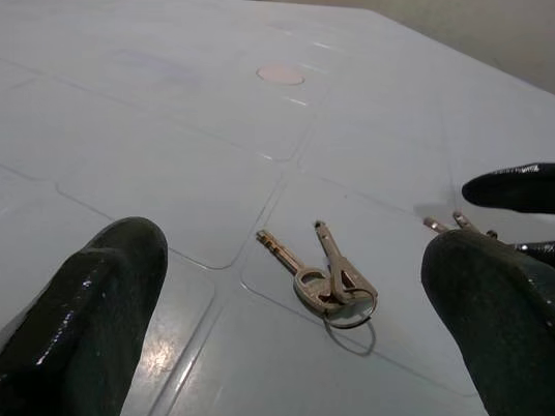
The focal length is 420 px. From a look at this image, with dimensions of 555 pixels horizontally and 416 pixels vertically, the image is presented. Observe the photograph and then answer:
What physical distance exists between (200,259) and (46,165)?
4.55 inches

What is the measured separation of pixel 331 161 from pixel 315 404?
174 mm

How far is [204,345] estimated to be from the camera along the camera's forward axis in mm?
152

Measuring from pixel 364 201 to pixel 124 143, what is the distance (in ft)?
0.51

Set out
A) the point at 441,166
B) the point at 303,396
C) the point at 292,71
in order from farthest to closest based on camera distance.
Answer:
1. the point at 292,71
2. the point at 441,166
3. the point at 303,396

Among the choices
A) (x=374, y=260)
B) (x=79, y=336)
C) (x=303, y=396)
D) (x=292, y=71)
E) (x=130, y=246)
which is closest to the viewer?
(x=79, y=336)

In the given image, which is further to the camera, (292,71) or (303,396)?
(292,71)

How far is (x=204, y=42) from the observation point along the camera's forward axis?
48.6 centimetres

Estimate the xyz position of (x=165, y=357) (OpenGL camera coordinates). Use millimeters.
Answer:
(-39, -52, -146)

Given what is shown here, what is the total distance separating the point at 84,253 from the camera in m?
0.07

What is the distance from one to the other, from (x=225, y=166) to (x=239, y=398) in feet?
0.50

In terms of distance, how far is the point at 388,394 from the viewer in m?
0.15

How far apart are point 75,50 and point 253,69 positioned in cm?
17.5

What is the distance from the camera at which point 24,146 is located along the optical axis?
24.6 centimetres

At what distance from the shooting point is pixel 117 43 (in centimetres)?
44.2

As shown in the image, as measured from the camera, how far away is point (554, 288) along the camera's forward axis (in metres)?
0.07

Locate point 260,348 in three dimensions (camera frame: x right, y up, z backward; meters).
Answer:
(-0.006, -0.051, -0.155)

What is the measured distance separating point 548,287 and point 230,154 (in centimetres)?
22.1

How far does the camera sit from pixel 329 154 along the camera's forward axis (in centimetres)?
29.2

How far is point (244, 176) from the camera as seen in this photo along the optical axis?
0.25m

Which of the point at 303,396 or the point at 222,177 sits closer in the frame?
the point at 303,396

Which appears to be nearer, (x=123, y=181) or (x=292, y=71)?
(x=123, y=181)

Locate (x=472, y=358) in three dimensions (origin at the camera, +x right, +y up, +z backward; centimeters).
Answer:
(3.9, -3.0, -8.5)
